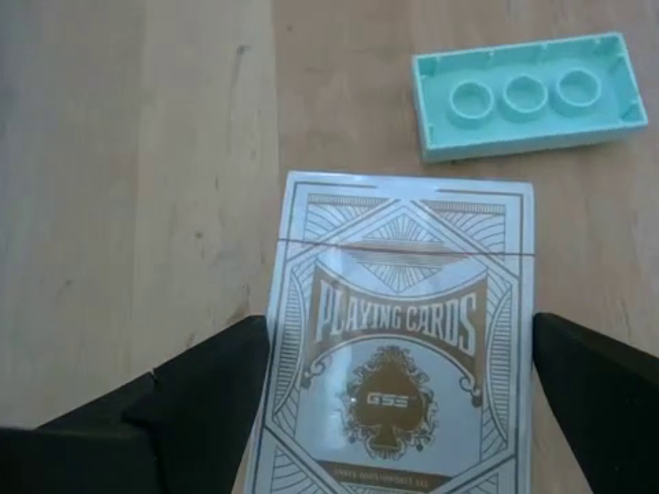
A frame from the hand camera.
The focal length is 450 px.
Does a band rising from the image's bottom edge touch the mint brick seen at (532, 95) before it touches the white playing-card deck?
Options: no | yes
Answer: no
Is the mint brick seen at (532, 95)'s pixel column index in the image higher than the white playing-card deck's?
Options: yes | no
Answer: yes
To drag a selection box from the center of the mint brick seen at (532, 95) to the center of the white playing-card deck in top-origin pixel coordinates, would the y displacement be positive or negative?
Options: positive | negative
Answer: positive
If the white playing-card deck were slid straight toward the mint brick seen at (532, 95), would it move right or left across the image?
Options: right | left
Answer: right
